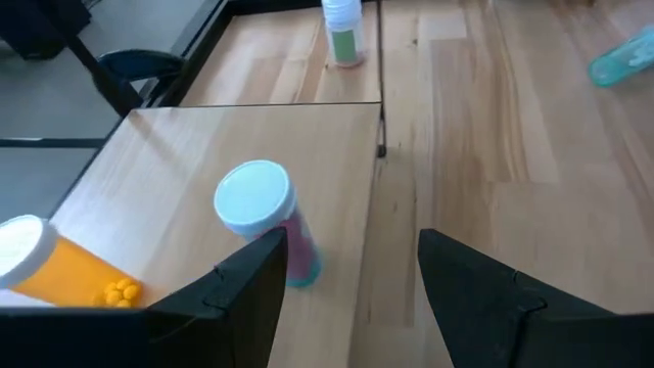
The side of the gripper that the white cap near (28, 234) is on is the left.
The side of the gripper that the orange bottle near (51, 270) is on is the left.
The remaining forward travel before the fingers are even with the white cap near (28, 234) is 0.9 cm.
